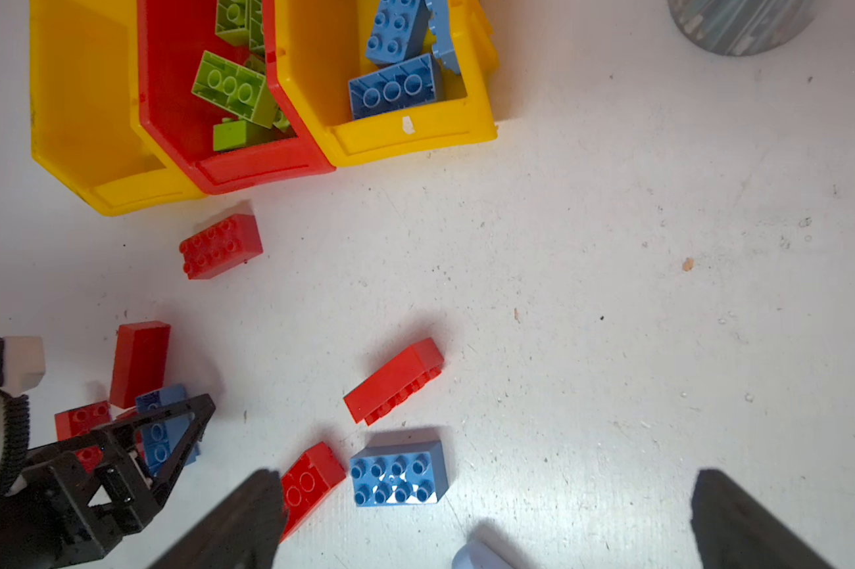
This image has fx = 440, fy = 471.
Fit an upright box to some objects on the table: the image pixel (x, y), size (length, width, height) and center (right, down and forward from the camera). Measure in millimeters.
red toy brick: [421, 362], [65, 24, 32], [-17, 59, 316] mm
red toy brick: [231, 242], [65, 34, 24], [-165, -31, 388] mm

